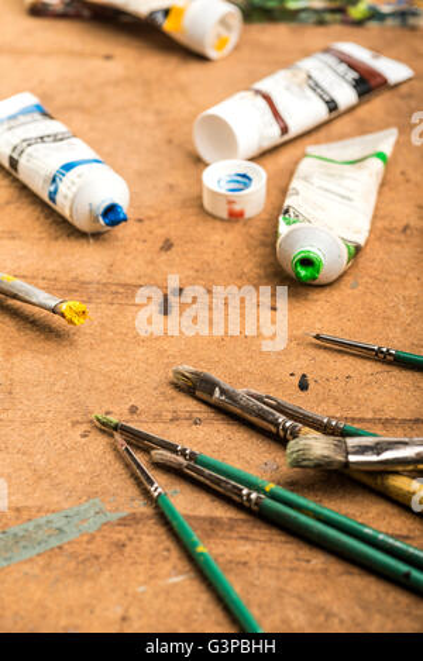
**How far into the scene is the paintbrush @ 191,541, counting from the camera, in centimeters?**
About 42.4 cm

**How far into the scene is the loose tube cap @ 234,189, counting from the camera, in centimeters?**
About 58.7 cm

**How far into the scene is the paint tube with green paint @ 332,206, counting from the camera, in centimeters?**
About 55.1 cm

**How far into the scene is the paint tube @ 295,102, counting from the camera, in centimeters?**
About 62.4 cm

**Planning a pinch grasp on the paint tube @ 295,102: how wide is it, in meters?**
About 0.038 m

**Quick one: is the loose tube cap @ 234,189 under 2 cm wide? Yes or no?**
No

